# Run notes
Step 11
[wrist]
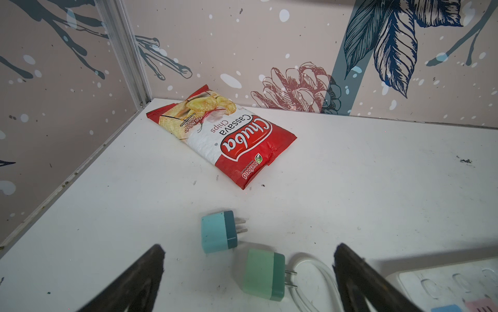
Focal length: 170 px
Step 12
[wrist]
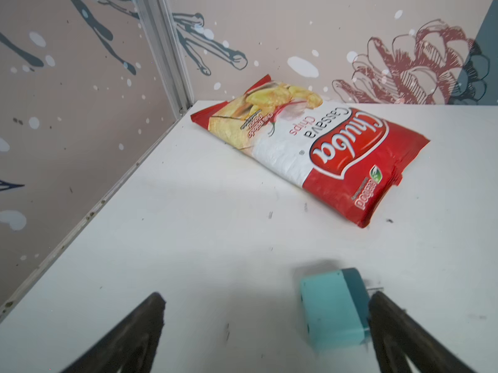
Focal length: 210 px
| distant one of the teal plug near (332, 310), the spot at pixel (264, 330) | the spot at pixel (264, 330) |
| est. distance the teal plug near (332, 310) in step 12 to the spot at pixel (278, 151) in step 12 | 16.2 centimetres |
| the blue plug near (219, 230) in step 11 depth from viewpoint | 22.6 centimetres |
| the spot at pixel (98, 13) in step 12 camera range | 31.9 centimetres |
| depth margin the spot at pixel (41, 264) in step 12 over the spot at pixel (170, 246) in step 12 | 6.4 centimetres |
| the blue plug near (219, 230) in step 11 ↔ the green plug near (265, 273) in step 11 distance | 7.2 centimetres |
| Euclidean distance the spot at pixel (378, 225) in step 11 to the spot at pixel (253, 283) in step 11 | 21.5 centimetres |
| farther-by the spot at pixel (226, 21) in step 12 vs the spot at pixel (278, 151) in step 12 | 14.2 centimetres |
